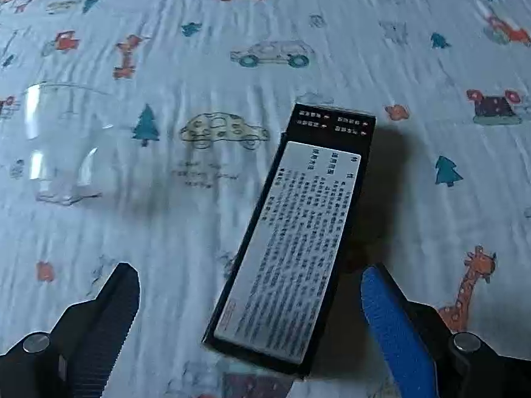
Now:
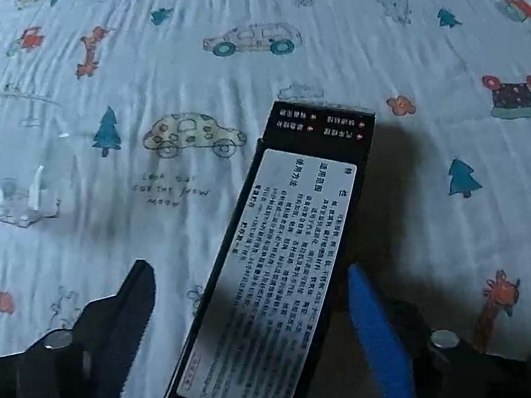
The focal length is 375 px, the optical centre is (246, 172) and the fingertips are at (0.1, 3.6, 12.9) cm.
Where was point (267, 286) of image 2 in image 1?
[290, 245]
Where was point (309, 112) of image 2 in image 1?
[323, 113]
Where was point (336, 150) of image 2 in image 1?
[345, 143]
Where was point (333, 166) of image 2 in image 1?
[342, 155]
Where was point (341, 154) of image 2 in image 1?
[349, 146]
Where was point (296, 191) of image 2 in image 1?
[312, 173]
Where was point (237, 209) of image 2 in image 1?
[265, 188]
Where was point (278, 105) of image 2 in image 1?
[298, 107]
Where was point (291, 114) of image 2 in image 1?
[308, 114]
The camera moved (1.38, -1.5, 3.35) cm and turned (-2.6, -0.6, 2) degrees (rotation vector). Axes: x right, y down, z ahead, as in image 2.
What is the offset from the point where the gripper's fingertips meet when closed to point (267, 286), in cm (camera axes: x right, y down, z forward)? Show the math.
Same point in image 1: (290, 245)
Lens distortion: small
With the camera's turn undone = (290, 245) rotated by (2.6, 0.6, -2) degrees = (296, 226)
Shift in y = 226 − 286 = -60 px
Pixels from centre = 226 − 172 = 54 px
Depth = (focal length × move down − pixels from centre × move ahead) ÷ shift = (375 × (-1.5) − 54 × 3.35) ÷ (-60) = (-562.5 − 180.9) ÷ (-60) = -743.4 ÷ (-60) = 12.4 cm
Right of the camera = (x − centre x) × depth ÷ focal length = (267 − 246) × 12.4 ÷ 375 = 0.7 cm
Down from the camera = (y − centre y) × depth ÷ focal length = (286 − 172) × 12.4 ÷ 375 = 3.8 cm
From the fingertips = (right, down, depth) − fingertips = (0.7, 3.8, 12.4) − (0.1, 3.6, 12.9) = (0.6, 0.2, -0.5) cm
Between the fingers? yes
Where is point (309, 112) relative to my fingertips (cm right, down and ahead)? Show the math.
Same point in image 1: (323, 113)
Lens distortion: small
With the camera's turn undone = (323, 113) rotated by (2.6, 0.6, -2) degrees = (325, 93)
Shift in y = 93 − 112 = -19 px
Pixels from centre = 93 − 172 = -79 px
Depth = (focal length × move down − pixels from centre × move ahead) ÷ shift = (375 × (-1.5) − (-79) × 3.35) ÷ (-19) = (-562.5 − (-264.65)) ÷ (-19) = -297.85 ÷ (-19) = 15.7 cm
Right of the camera = (x − centre x) × depth ÷ focal length = (309 − 246) × 15.7 ÷ 375 = 2.6 cm
Down from the camera = (y − centre y) × depth ÷ focal length = (112 − 172) × 15.7 ÷ 375 = -2.5 cm
From the fingertips = (right, down, depth) − fingertips = (2.6, -2.5, 15.7) − (0.1, 3.6, 12.9) = (2.5, -6.1, 2.8) cm
Between the fingers? no
